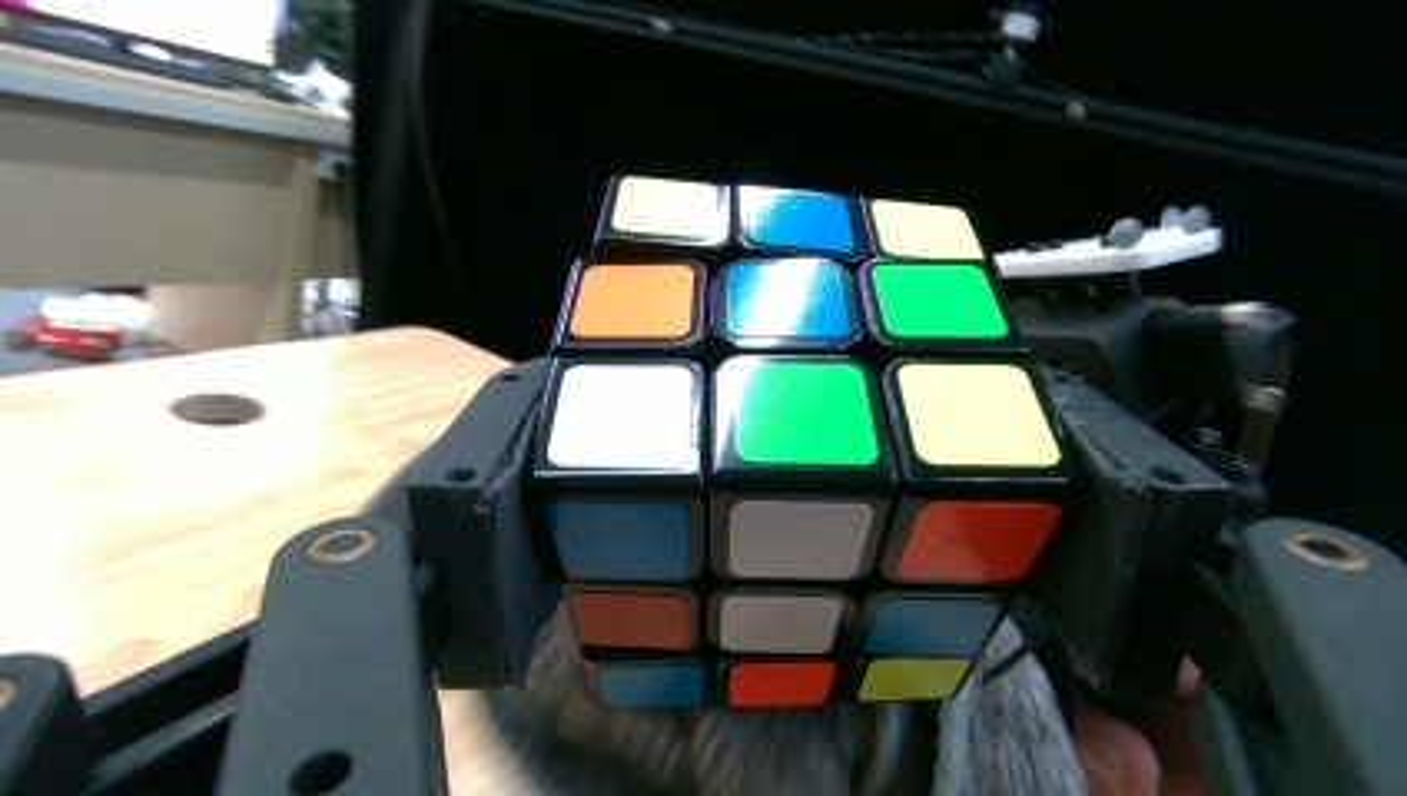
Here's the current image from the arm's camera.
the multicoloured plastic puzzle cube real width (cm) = 6
